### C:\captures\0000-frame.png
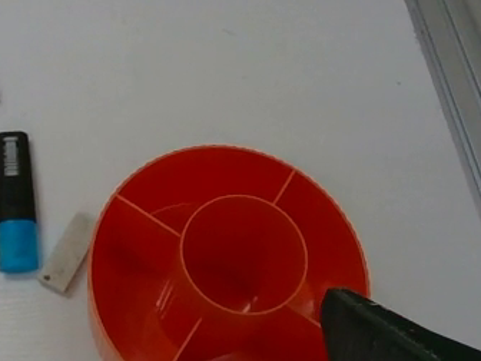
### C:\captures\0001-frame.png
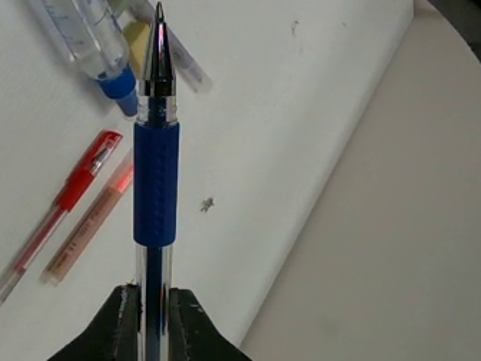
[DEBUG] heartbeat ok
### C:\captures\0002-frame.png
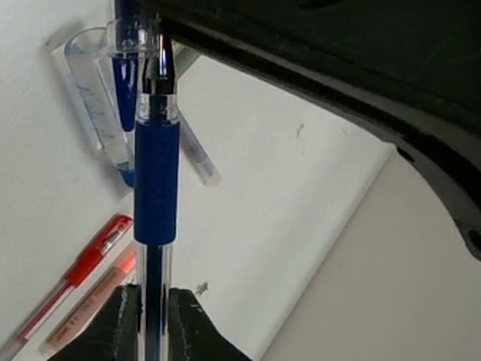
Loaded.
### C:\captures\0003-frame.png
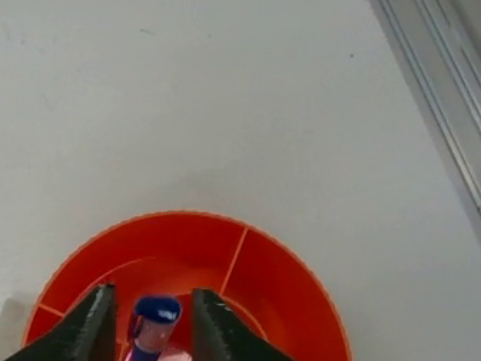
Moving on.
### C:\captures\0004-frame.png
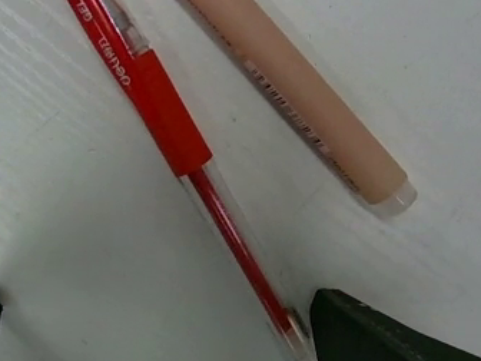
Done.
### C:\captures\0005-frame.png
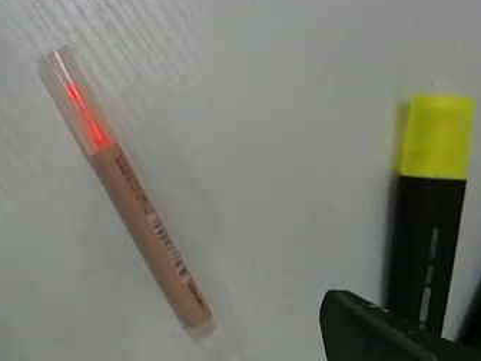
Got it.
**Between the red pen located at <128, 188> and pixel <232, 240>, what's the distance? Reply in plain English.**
The red pen located at <128, 188> and pixel <232, 240> sit about 4.7 centimetres from each other.

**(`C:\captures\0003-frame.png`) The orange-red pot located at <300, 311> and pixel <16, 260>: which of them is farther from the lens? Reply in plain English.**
Looking at the orange-red pot located at <300, 311> and pixel <16, 260>, the one further back is pixel <16, 260>.

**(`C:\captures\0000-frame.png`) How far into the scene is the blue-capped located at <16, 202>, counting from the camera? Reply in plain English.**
Looking through the camera, the blue-capped located at <16, 202> is about 35.6 centimetres away.

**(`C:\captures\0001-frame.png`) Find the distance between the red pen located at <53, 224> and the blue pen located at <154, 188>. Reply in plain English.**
The distance separating the red pen located at <53, 224> and the blue pen located at <154, 188> is roughly 24.7 centimetres.

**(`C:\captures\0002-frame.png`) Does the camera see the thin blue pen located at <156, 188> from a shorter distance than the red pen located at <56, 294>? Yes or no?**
yes

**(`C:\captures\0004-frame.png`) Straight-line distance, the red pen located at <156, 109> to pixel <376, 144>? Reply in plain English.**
The estimated distance from pixel <376, 144> to the red pen located at <156, 109> is 5.3 centimetres.

